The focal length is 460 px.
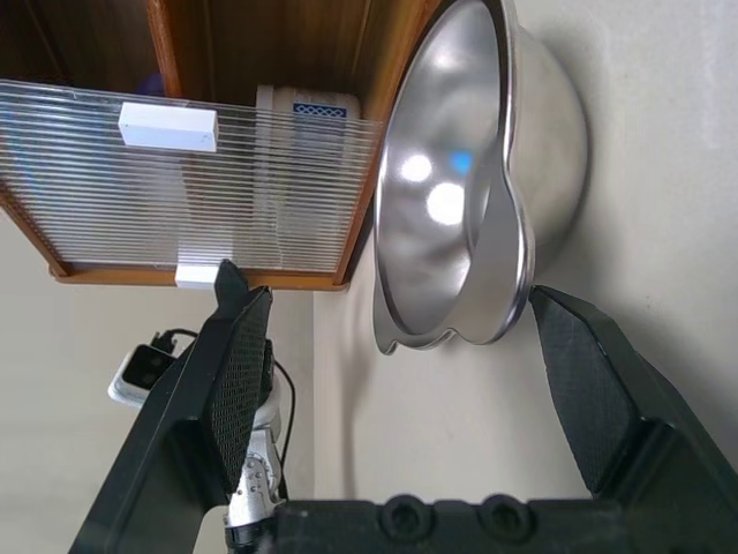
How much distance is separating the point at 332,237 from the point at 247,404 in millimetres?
346

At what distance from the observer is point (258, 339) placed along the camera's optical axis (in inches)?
3.94

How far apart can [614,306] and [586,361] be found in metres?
0.05

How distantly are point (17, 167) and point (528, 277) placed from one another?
1.275 ft

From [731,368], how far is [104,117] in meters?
0.35

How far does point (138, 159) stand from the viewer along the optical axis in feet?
1.09

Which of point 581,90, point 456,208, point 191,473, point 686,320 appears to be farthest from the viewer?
point 456,208

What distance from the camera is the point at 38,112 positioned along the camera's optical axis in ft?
0.96

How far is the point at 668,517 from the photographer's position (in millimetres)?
65

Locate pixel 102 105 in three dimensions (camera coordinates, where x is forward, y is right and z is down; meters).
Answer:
(0.292, -0.169, -0.111)

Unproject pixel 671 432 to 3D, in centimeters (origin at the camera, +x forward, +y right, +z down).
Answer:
(6.5, 4.5, 2.3)

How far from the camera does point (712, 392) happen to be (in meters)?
0.09

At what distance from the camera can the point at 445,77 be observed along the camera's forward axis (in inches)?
7.16

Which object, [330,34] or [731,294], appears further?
[330,34]

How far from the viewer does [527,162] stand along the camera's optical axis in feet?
0.35

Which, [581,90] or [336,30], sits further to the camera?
[336,30]

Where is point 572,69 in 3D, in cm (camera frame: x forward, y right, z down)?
(14.4, 6.7, -6.6)

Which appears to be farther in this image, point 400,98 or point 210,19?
point 210,19

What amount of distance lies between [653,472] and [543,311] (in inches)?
1.61

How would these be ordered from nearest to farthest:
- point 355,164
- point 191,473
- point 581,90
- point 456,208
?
point 191,473, point 581,90, point 456,208, point 355,164

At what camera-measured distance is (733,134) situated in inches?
3.65

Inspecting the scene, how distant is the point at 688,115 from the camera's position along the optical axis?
10.3cm

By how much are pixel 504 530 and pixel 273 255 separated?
1.352ft
